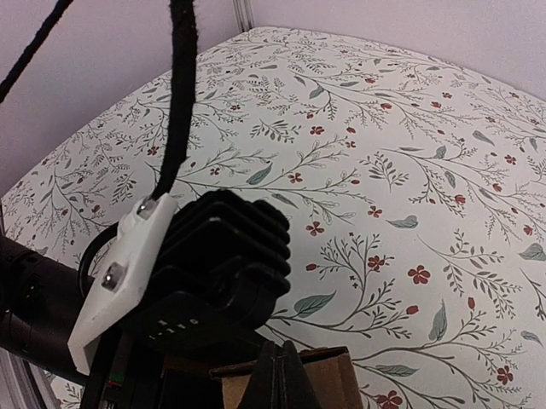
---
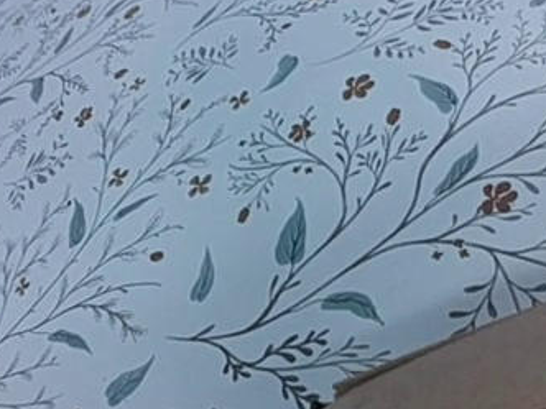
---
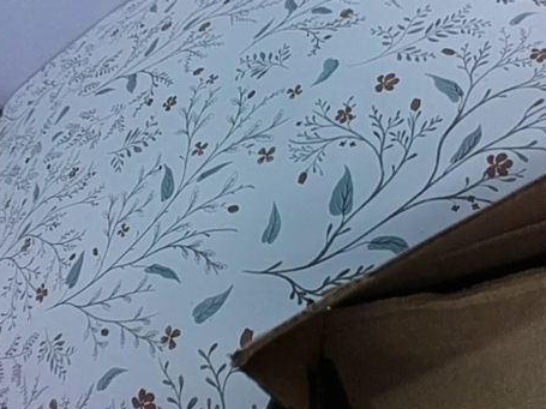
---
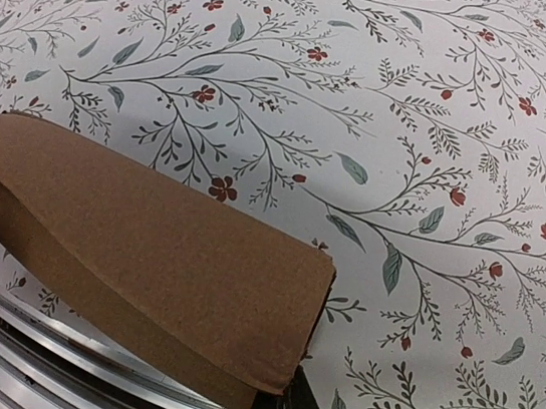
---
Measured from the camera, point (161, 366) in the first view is 100 mm away.
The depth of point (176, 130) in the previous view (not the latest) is 332 mm.
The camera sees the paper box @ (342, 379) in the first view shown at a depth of 88 mm.
